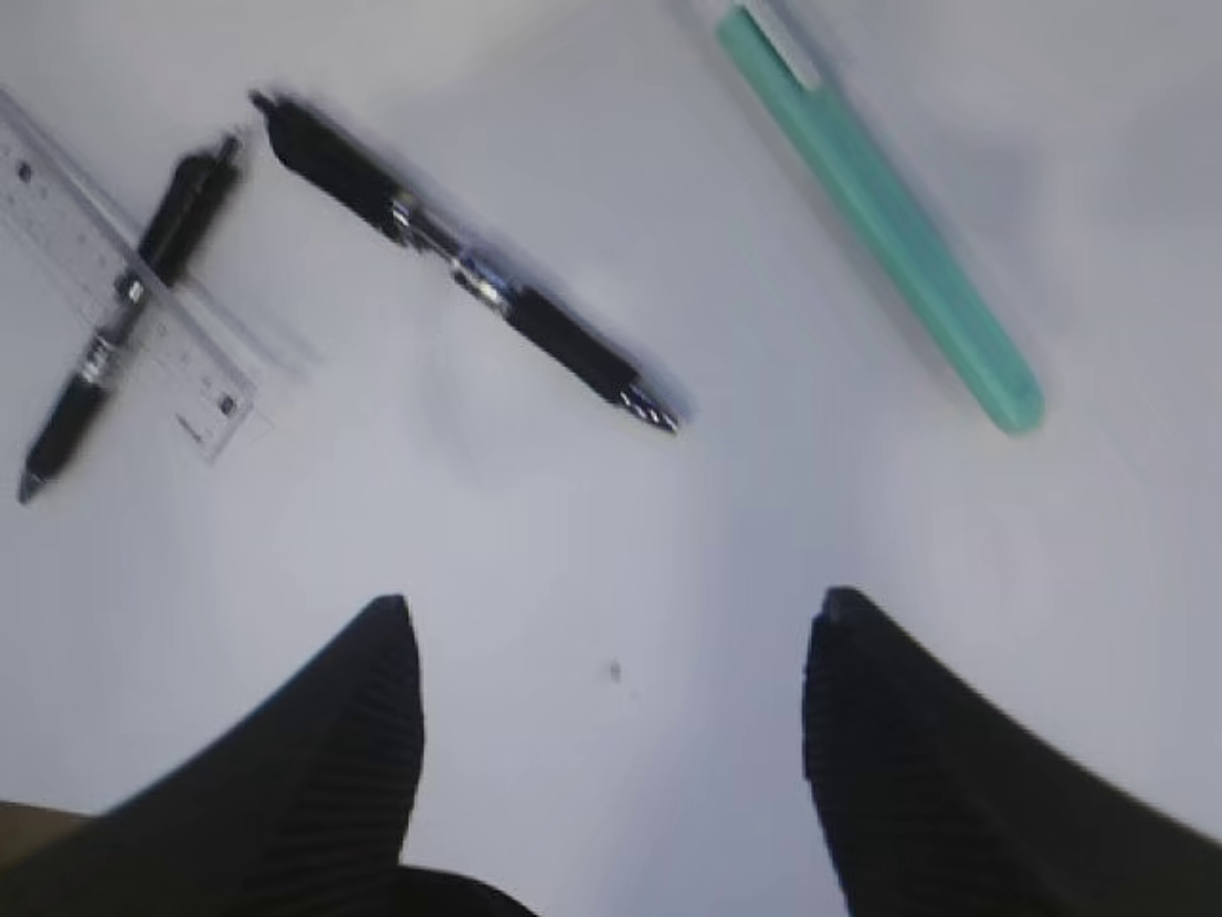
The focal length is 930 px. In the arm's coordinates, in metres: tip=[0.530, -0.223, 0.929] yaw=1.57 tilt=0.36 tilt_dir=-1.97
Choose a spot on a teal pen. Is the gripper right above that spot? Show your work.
Teal pen: at (881, 214)
Going straight down, the gripper lands at: (765, 379)
Error right in the image ≈ 0.026 m
Error up in the image ≈ 0.043 m
Image right, in the arm's axes = (cos(yaw), sin(yaw)) = (cos(1.57), sin(1.57)) = (0.001, 1.000)
Image up, in the arm's axes = (-sin(yaw), cos(yaw)) = (-1.000, 0.001)
Move = error right × image right + error up × image up = 0.026 × (0.001, 1.000) + 0.043 × (-1.000, 0.001) = (-0.043, 0.026) m
New position = tip + move = (0.530, -0.223) + (-0.043, 0.026) = (0.487, -0.197) m
Length of the move = √((-0.043)² + 0.026²) = 0.050 m
Lined up (within 0.02 m)? 0.050 ≥ 0.02, so no
